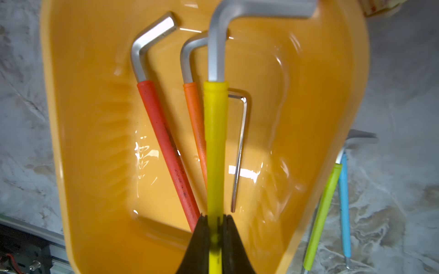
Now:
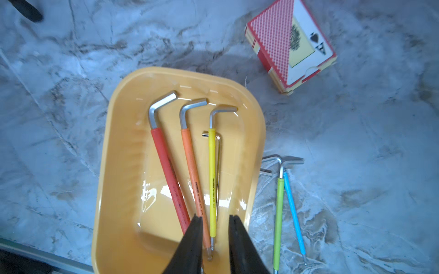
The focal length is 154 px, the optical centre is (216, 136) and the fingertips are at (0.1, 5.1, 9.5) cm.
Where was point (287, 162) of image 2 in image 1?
[351, 141]
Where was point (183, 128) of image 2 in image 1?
[186, 82]
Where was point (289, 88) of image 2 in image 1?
[394, 1]
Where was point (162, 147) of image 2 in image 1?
[157, 112]
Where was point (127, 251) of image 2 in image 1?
[122, 242]
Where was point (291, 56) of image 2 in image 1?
out of view
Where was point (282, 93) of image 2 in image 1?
[373, 14]
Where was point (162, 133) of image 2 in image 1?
[157, 89]
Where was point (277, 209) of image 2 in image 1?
[321, 204]
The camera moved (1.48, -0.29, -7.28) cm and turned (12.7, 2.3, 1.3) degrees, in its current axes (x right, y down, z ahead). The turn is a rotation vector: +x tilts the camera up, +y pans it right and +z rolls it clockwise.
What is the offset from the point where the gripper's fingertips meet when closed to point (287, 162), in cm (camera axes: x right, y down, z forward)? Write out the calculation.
Same point in image 1: (351, 141)
Lens distortion: small
Without the rotation = (351, 141) rotated by (-12.7, -2.3, -1.3) degrees = (345, 172)
Parallax in x = 345 - 287 = 58 px
Pixels from centre = 345 - 216 = 129 px
Depth = (focal length * move right - pixels from centre * move ahead) / parallax = (154 * 1.48 - 129 * (-7.28)) / 58 = (227.92 - (-939.12)) / 58 = 1167.04 / 58 = 20.1 cm
Right of the camera = (x - centre x) * depth / focal length = (287 - 216) * 20.1 / 154 = 9.3 cm
Down from the camera = (y - centre y) * depth / focal length = (162 - 136) * 20.1 / 154 = 3.4 cm
Offset = (right, down, depth) - fingertips = (9.3, 3.4, 20.1) - (0.1, 5.1, 9.5) = (9.2, -1.7, 10.6) cm
Would the fingertips close on that exact spot? no
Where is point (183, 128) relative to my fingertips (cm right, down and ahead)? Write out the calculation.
Same point in image 1: (186, 82)
Lens distortion: small
Without the rotation = (186, 82) rotated by (-12.7, -2.3, -1.3) degrees = (180, 119)
Parallax in y = 119 - 128 = -9 px, too small to triangulate
Estimated depth: about 21.2 cm
Right of the camera = (x - centre x) * depth / focal length = (183 - 216) * 21.2 / 154 = -4.5 cm
Down from the camera = (y - centre y) * depth / focal length = (128 - 136) * 21.2 / 154 = -1.1 cm
Offset = (right, down, depth) - fingertips = (-4.5, -1.1, 21.2) - (0.1, 5.1, 9.5) = (-4.6, -6.2, 11.7) cm
Would the fingertips close on that exact spot? no
